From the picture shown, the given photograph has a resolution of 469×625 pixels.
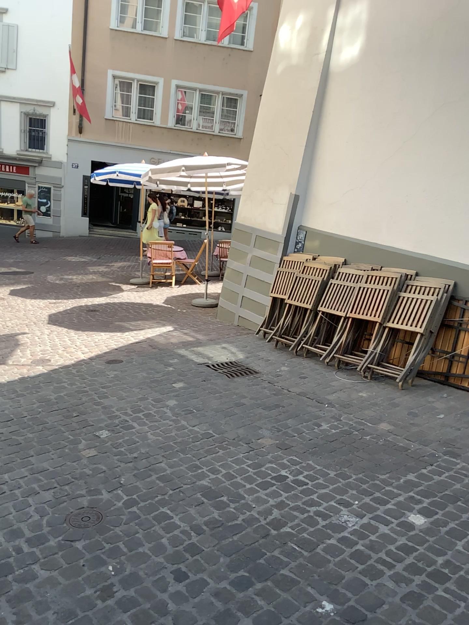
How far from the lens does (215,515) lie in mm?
2598

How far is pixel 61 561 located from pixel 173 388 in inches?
87.8

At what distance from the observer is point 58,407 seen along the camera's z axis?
3.94 metres

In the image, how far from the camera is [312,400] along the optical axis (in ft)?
14.0

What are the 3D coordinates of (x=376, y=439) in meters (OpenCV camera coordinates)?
(0.95, 0.87, 3.53)

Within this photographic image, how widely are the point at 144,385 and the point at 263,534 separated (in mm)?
2270

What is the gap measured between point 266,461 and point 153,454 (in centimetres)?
70

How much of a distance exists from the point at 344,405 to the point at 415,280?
1534 mm

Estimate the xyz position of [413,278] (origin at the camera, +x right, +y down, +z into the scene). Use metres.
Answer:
(1.69, -0.31, 4.97)

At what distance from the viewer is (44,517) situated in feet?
8.44

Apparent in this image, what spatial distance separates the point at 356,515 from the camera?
2.60 m

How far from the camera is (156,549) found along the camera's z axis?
2336 millimetres

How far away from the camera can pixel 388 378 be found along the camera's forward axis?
4832mm

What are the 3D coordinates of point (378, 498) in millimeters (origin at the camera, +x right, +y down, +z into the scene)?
(760, 996, 2764)

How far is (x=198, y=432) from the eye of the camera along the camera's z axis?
3582 mm

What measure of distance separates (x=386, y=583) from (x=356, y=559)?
6.7 inches

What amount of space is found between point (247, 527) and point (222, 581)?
0.38 meters

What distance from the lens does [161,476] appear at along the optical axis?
2975 mm
